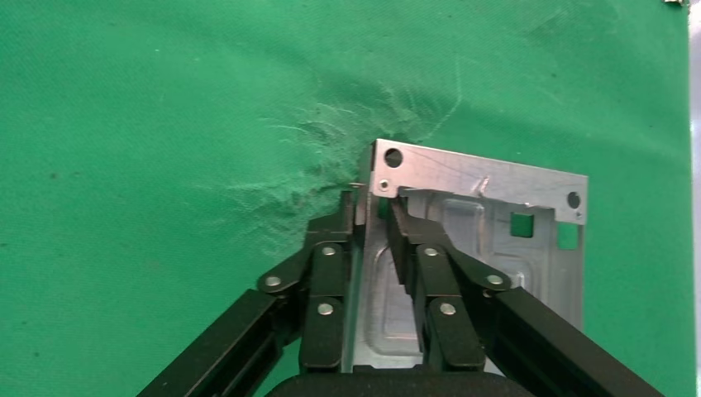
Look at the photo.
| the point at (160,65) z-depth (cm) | 15.7 |
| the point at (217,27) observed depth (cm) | 16.5 |
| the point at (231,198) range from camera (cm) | 16.0 |
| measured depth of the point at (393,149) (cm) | 14.4 |
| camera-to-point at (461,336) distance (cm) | 7.8 |
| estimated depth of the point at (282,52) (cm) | 17.2 |
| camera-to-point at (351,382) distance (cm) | 6.3 |
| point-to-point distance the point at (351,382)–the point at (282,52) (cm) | 15.3 |
